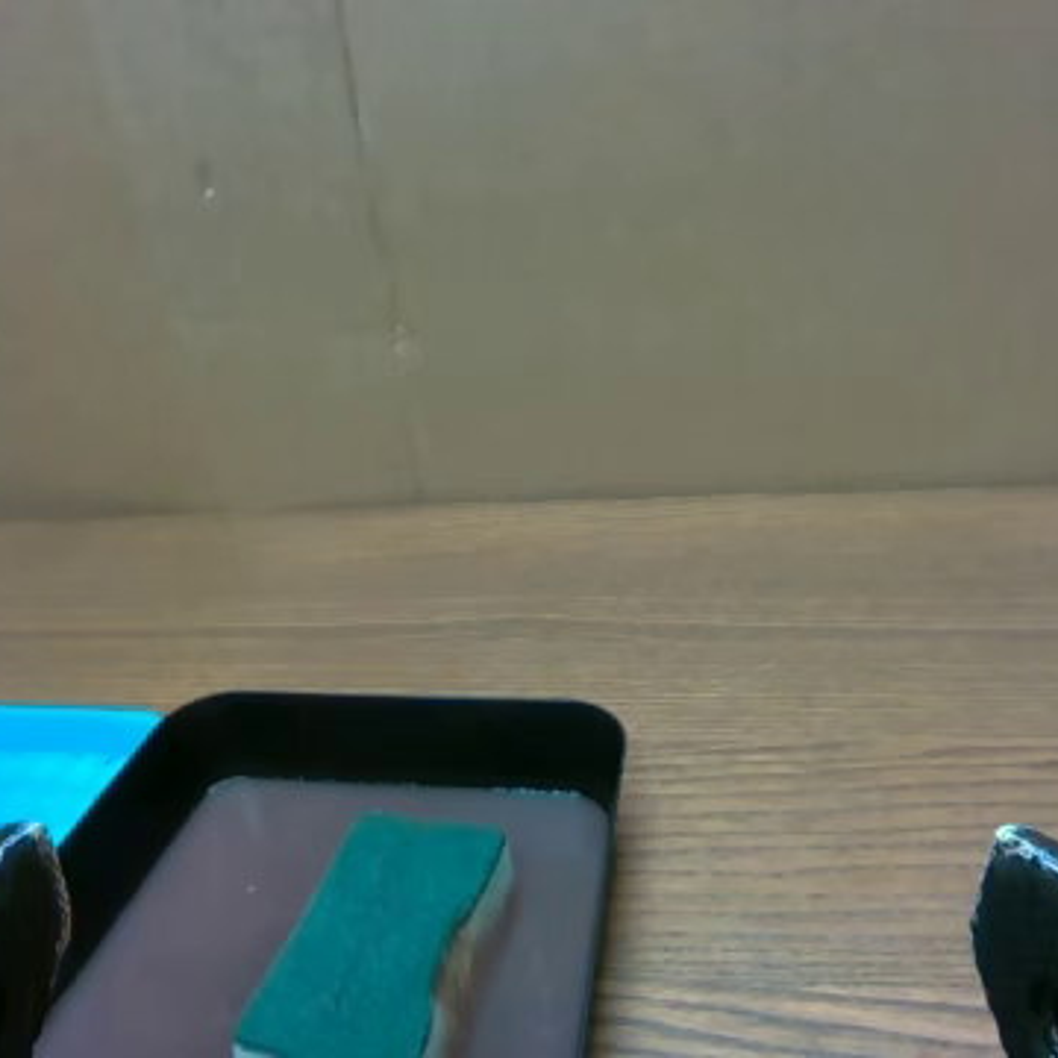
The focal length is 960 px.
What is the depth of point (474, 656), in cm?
47.7
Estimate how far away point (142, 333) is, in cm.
63.1
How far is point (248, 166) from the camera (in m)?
0.567
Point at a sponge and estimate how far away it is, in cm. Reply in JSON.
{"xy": [368, 974], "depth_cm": 27.1}
